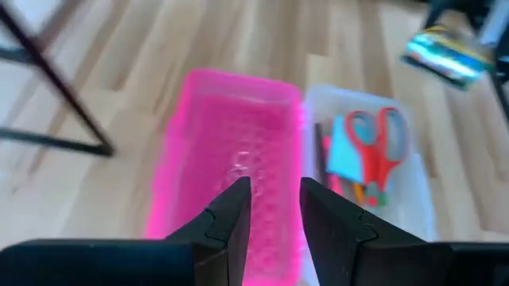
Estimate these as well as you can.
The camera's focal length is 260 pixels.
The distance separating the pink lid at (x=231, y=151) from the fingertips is seven inches.
